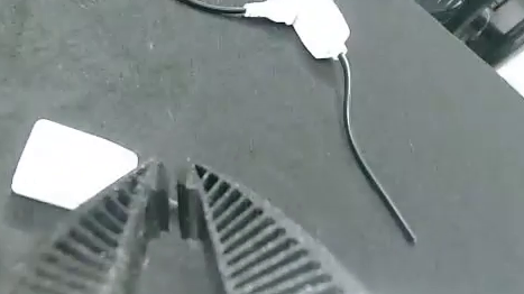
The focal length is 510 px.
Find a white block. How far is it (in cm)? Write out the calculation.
Location: (71, 161)
Opposite edges: (62, 208), (87, 134)
Apparent size = sqrt((87 - 62)^2 + (208 - 134)^2) = 78 px
Physical size: about 3.8 cm
Depth = focal length * physical size / apparent size = 510 * 3.8 / 78 = 24.8 cm
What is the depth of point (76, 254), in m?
0.094
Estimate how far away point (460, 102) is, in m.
0.395
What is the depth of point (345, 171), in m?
0.308
